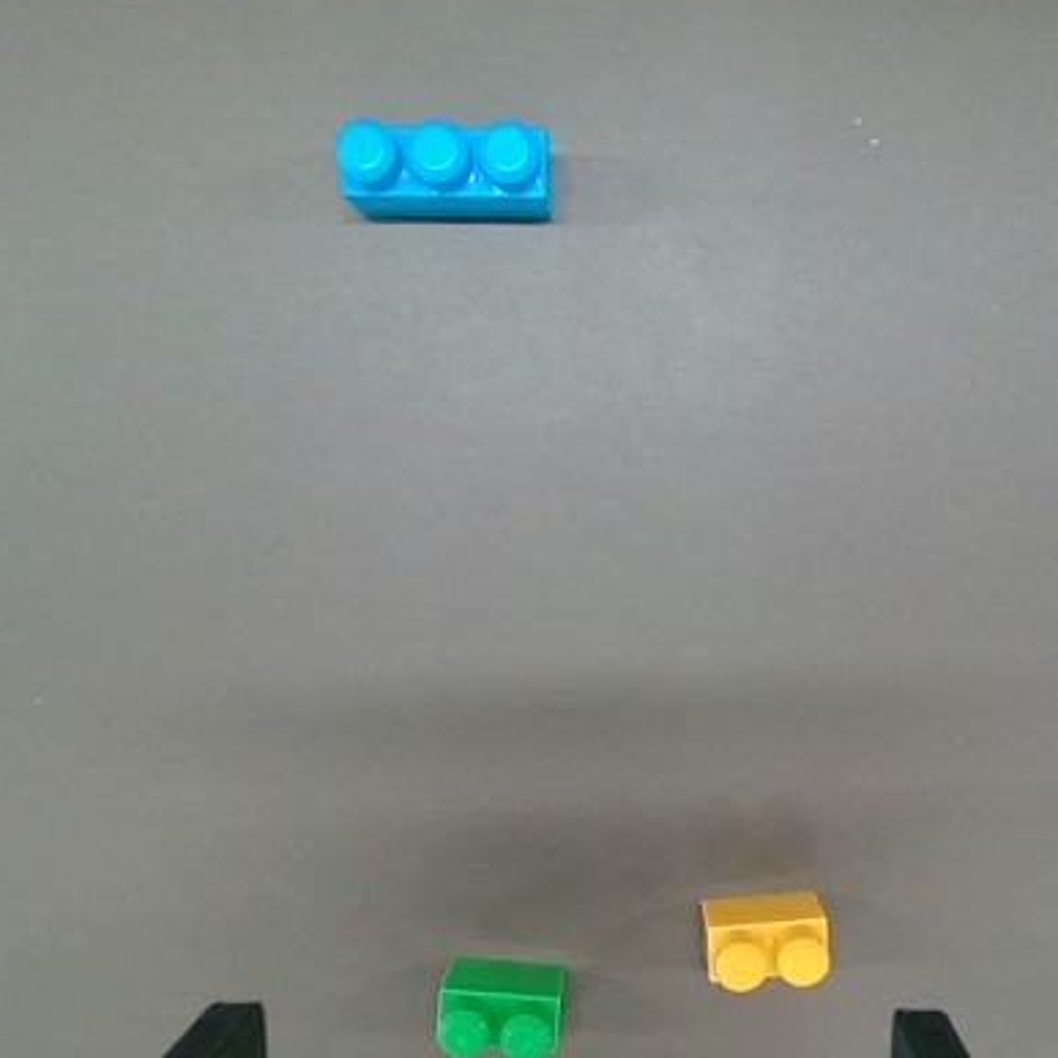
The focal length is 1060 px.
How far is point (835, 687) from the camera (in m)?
0.562
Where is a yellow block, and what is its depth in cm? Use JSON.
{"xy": [764, 941], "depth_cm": 54.3}
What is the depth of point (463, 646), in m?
0.554
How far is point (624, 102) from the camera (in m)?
0.514
